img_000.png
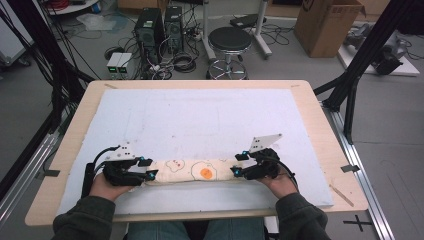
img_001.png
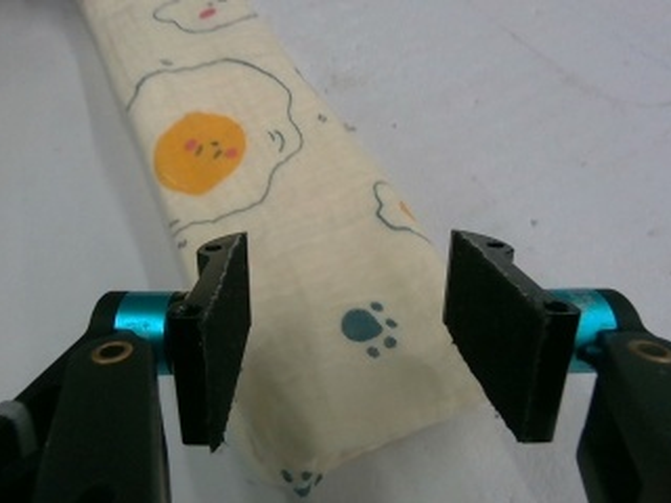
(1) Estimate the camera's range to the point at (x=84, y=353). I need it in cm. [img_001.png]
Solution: 6.1 centimeters
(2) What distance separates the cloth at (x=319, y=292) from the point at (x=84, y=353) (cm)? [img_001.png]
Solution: 5.7 centimeters
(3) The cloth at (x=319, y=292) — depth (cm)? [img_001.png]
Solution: 10.9 centimeters
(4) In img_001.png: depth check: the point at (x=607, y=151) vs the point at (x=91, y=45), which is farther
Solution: The point at (x=91, y=45)
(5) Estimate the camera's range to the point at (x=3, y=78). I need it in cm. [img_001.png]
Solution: 22.9 centimeters
